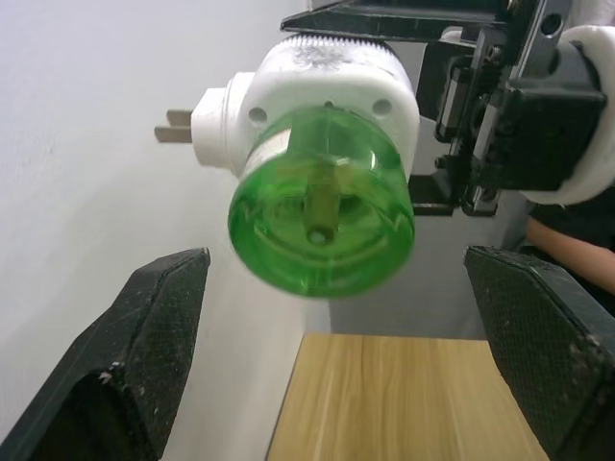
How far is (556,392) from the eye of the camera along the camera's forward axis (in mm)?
65

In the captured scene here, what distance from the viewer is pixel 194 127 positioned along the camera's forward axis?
0.363ft

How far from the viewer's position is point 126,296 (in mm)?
72

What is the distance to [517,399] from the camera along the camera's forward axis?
7.7 cm

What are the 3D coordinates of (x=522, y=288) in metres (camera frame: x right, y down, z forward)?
(0.045, 0.012, 0.077)

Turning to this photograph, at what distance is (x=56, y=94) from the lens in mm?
141

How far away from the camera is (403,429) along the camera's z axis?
1.311 feet

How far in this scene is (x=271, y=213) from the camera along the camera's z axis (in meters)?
0.086

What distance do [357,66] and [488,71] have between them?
5.3cm

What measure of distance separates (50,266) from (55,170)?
3.7 cm

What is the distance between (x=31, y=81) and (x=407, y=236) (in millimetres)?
139

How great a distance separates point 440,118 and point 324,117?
77mm

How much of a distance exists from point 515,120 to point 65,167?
0.531 feet

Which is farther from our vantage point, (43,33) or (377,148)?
(43,33)

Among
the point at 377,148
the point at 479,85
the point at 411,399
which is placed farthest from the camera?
the point at 411,399

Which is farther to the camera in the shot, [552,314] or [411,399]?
[411,399]

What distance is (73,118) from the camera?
14.9 cm

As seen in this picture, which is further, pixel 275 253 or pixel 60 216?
pixel 60 216

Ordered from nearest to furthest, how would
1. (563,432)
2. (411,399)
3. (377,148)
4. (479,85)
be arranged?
(563,432)
(377,148)
(479,85)
(411,399)

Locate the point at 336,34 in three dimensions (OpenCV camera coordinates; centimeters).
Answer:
(0.9, -5.6, 10.8)

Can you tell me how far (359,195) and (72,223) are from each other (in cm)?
12.7

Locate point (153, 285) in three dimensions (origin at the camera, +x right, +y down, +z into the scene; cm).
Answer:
(-3.0, 1.1, 7.4)

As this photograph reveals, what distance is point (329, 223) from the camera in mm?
83
